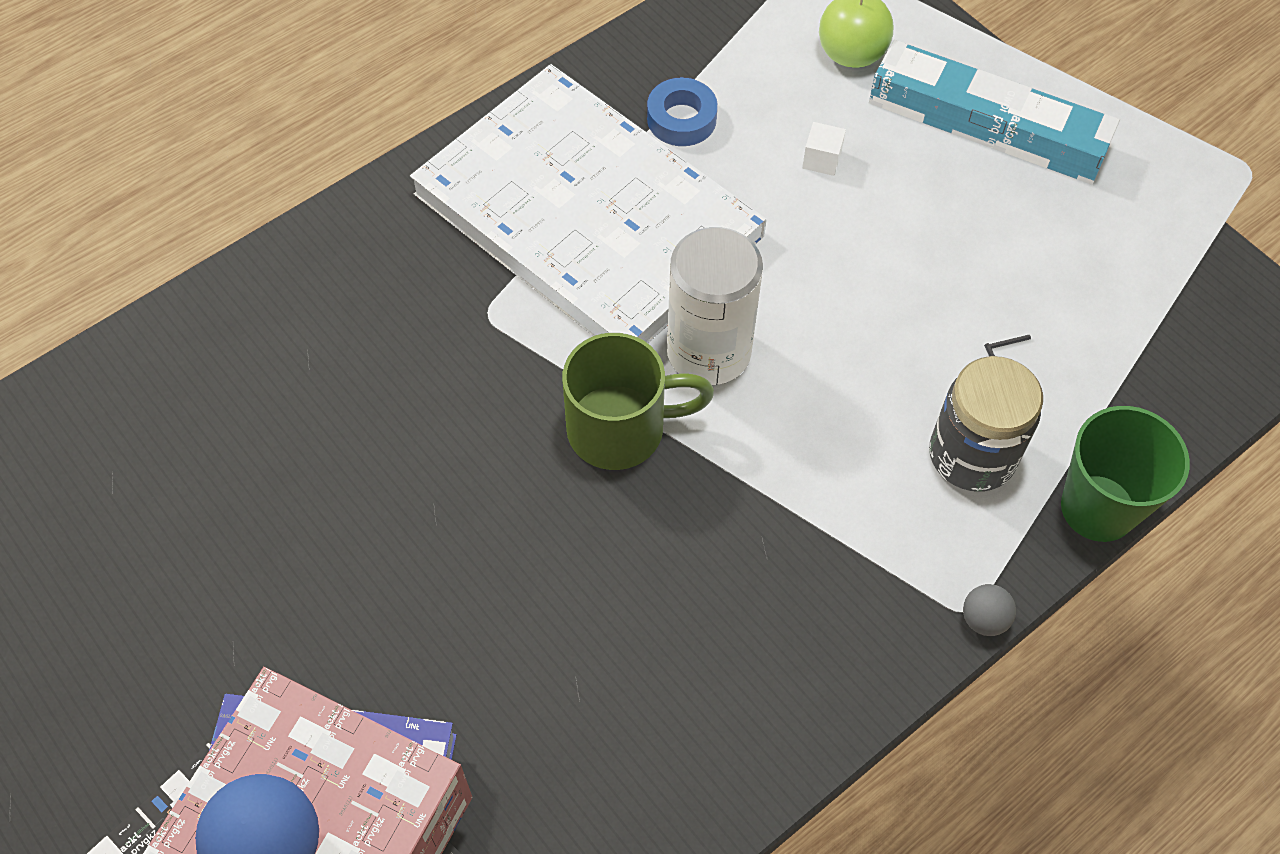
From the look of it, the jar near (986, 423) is 100.9 centimeters from the camera.
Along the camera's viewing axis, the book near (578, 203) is 118.5 centimeters out.
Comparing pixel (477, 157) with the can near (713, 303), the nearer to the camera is the can near (713, 303).
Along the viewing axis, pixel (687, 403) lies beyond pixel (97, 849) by 15.2 centimeters.
